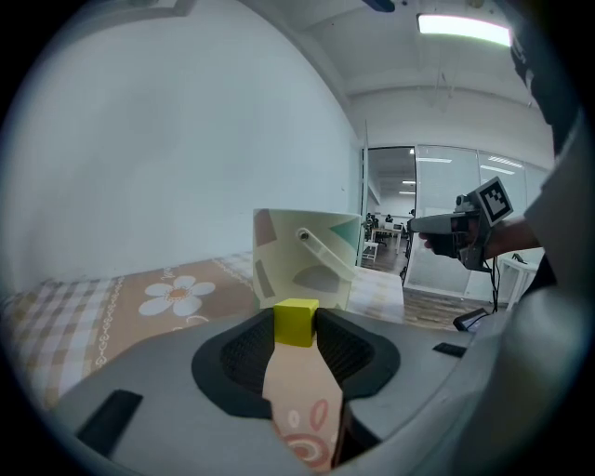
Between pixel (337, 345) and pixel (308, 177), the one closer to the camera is pixel (337, 345).
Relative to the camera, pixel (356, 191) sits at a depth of 221 centimeters.
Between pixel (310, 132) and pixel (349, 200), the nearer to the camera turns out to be pixel (310, 132).
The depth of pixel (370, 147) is 214 centimeters.
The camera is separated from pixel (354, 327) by 7 centimeters.
